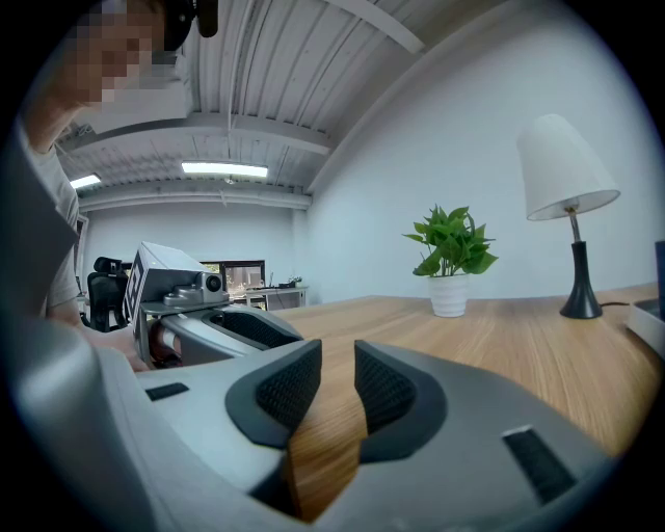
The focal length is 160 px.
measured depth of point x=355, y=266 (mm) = 1782
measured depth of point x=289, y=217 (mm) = 3352
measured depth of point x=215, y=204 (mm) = 2643
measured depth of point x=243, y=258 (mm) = 2884
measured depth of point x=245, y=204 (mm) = 2926
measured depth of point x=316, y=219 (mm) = 2748
